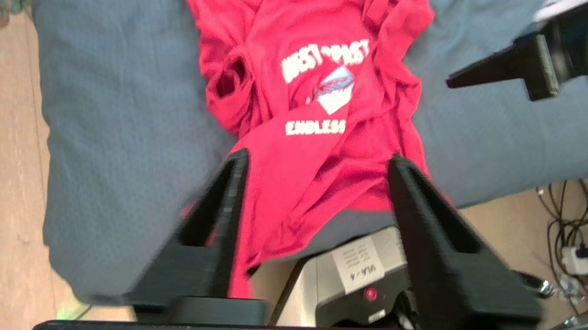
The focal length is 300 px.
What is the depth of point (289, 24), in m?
0.339
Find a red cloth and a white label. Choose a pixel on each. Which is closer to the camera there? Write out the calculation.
Red cloth: pixel (295, 54), depth ≈ 32.8 cm
White label: pixel (360, 267), depth ≈ 66.0 cm
Compare the depths: 32.8 < 66.0
Closer to the camera: red cloth
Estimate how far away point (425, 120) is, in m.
0.382
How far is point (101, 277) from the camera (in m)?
0.306
